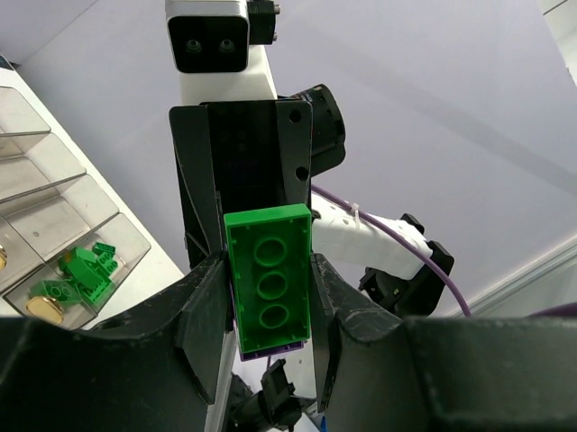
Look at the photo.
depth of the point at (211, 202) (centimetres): 18.9
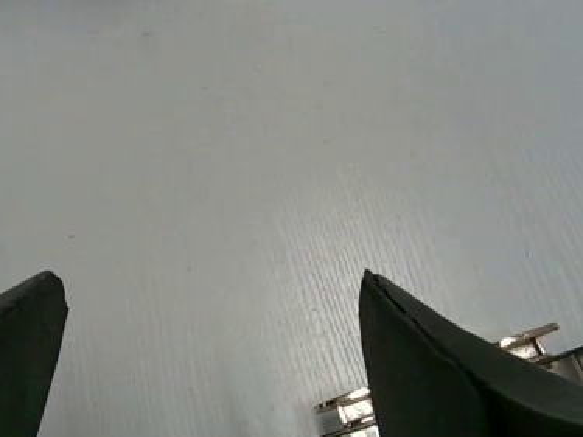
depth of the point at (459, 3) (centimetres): 40.6
